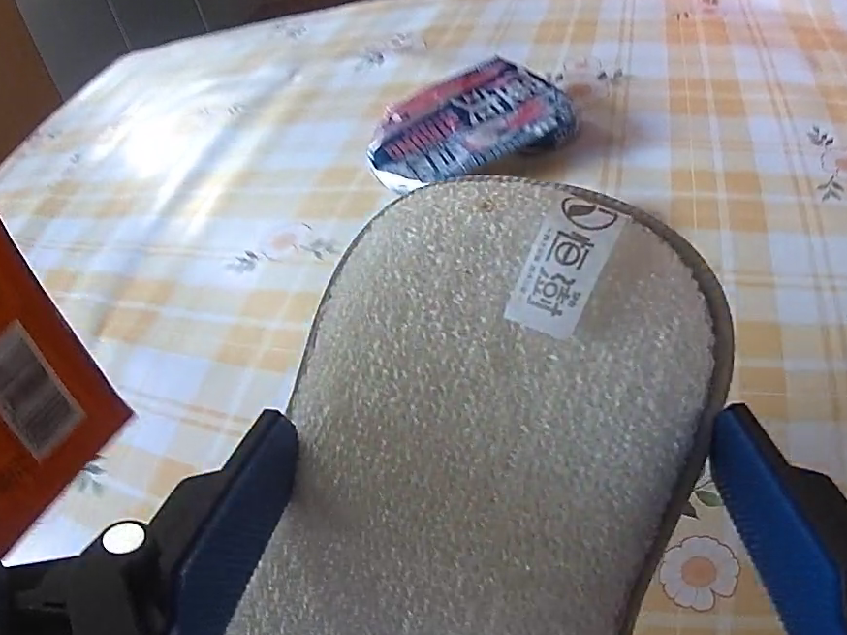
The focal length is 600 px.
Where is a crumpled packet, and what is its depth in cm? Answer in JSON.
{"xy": [477, 119], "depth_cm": 33.6}
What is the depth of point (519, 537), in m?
0.098
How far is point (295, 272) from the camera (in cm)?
30.0
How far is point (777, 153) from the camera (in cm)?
31.0
